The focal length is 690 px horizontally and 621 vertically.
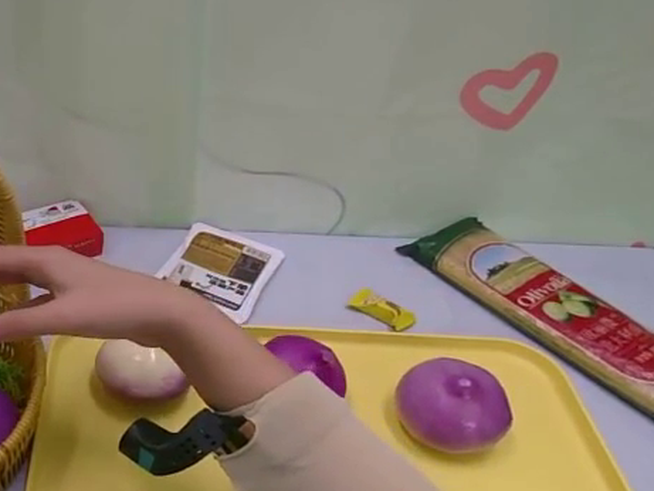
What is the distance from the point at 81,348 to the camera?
1.796ft

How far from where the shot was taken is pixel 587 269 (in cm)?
82.0

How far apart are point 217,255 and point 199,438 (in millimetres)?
330

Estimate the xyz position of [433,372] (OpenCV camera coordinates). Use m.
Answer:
(0.075, 0.107, 0.569)

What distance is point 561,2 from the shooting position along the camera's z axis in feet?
2.169

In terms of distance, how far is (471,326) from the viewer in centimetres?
68.5

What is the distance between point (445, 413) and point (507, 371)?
117 millimetres

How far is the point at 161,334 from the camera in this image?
1.227 feet

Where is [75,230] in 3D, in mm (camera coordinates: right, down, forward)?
(-235, -18, 638)

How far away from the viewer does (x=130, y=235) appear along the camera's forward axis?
27.18 inches

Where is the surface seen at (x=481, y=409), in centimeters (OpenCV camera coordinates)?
(10.4, 13.1, 55.2)

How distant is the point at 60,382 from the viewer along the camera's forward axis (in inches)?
20.55

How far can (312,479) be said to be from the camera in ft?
1.189

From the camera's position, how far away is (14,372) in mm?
503
